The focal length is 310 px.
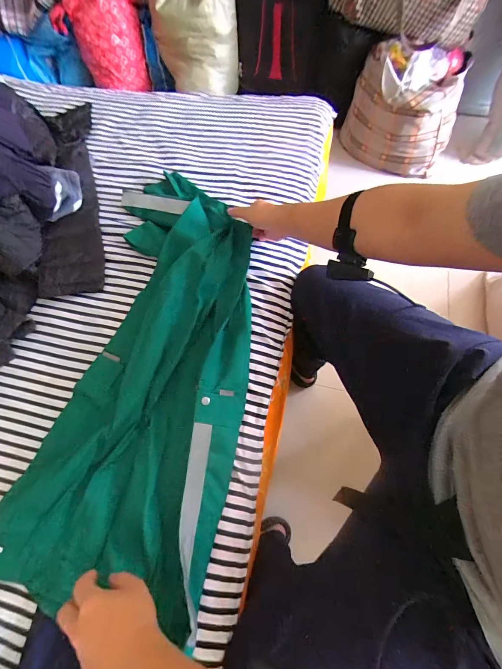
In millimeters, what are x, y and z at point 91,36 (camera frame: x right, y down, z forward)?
(-619, -1159, 1204)

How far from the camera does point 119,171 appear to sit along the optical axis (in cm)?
79.9

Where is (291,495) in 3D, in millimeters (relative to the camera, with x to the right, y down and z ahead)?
(121, 481, 921)

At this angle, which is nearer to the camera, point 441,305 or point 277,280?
point 277,280

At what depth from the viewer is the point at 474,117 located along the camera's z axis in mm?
1435

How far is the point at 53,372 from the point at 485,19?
1796 mm

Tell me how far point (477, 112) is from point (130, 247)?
1.717m

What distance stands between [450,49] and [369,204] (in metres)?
1.301

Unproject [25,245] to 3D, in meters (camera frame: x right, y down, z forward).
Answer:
(-0.470, -0.186, 0.646)

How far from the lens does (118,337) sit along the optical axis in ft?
2.039

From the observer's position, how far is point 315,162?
31.45 inches

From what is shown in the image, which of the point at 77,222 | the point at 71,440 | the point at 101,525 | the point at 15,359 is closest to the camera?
the point at 101,525

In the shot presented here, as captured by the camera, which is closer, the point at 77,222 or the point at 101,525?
the point at 101,525

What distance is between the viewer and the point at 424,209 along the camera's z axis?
1.268 feet

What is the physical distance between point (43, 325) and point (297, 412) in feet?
2.453

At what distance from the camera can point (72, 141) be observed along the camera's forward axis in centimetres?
79.9

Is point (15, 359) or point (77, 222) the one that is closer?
point (15, 359)

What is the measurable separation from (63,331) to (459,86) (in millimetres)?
1576

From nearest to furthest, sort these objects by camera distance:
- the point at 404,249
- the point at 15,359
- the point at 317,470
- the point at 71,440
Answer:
the point at 404,249
the point at 71,440
the point at 15,359
the point at 317,470

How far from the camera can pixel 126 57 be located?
1360 millimetres

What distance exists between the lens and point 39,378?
60.7 centimetres

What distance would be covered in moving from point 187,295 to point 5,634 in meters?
0.593

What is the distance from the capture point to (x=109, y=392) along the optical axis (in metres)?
0.569
